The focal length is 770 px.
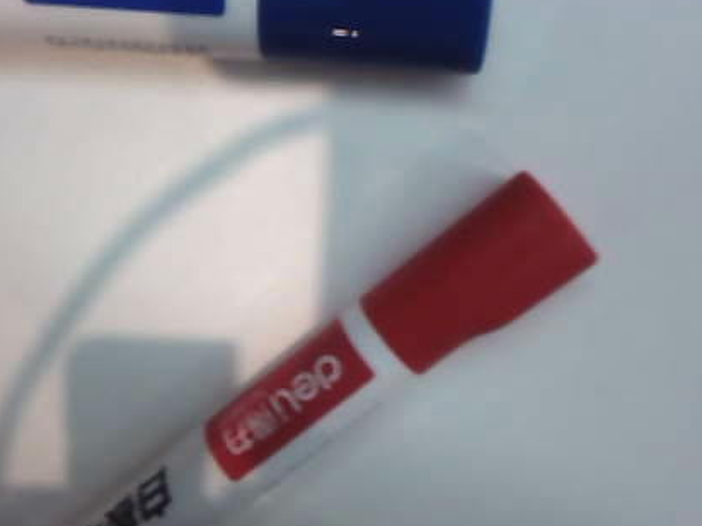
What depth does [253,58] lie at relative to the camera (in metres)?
0.113

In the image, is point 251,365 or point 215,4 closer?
point 215,4

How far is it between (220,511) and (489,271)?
5.6 cm

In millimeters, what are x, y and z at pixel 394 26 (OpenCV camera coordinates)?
(6, -32, 106)

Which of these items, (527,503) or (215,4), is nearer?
(215,4)

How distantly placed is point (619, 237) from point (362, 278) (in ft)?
0.131

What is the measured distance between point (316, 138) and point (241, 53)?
0.018m

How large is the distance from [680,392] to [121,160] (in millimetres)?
97

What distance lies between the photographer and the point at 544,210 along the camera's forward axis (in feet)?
0.357

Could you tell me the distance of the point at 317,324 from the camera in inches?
5.02

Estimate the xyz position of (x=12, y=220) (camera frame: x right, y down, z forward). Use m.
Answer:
(-0.057, -0.007, 0.128)

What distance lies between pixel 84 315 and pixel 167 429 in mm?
24

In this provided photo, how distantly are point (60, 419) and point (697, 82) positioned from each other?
116 millimetres

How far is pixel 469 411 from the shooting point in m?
0.129

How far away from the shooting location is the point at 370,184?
4.86 inches

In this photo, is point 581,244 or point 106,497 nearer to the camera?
point 581,244

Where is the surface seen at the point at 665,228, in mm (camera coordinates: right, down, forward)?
(48, -5, 122)

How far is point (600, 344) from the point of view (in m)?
0.125

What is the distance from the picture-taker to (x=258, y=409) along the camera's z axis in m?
0.117

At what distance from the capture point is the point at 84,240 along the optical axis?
12.8 cm

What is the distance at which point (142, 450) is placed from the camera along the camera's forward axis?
0.133m
